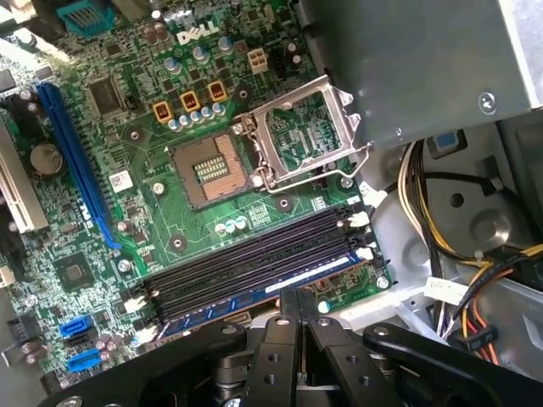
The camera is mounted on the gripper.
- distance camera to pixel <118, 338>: 8.9 in
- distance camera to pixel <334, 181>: 8.7 in
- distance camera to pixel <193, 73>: 8.4 in
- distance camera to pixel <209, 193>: 8.6 in
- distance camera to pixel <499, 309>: 7.7 in
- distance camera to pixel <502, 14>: 3.0 in
